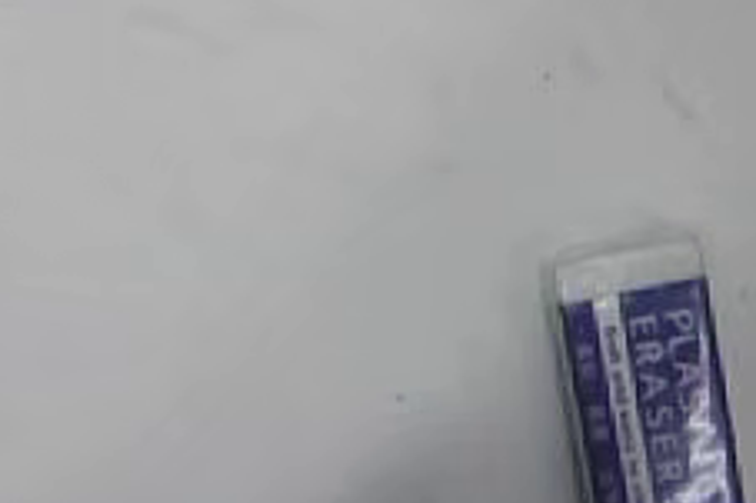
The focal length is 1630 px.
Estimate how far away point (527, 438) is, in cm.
22.2
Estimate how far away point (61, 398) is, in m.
0.212
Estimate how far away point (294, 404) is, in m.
0.217
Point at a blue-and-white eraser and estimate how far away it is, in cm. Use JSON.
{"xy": [634, 308], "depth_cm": 21.6}
